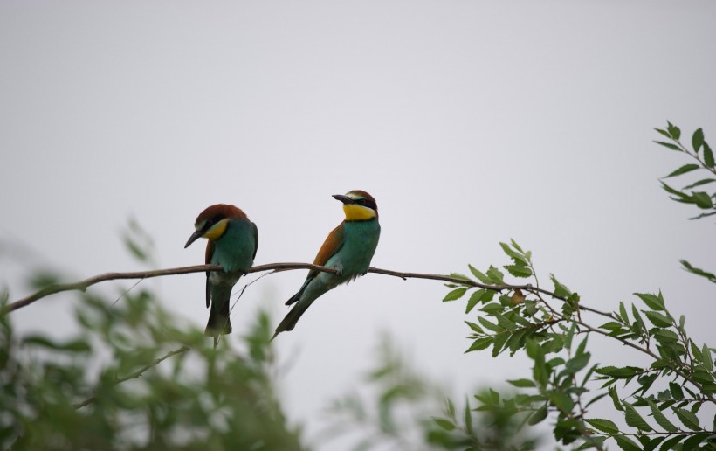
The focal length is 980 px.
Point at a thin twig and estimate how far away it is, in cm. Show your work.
Pixel: (135, 374)
Edges: (74, 407), (188, 346)
Size in the image = sqrt((188 - 74)^2 + (407 - 346)^2) = 129 px
Physical size ≈ 13.1 cm
Depth = focal length * physical size / size in the image = 980 * 13.1 / 129 = 99.5 cm
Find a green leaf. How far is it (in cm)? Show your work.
Pixel: (57, 345)
Edges: (23, 339), (91, 348)
Size in the image = sqrt((91 - 23)^2 + (348 - 339)^2) = 69 px
Physical size ≈ 6.9 cm
Depth = focal length * physical size / size in the image = 980 * 6.9 / 69 = 98.0 cm
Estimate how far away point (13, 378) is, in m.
1.01
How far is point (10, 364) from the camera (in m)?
1.01
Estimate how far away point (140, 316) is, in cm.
97.6
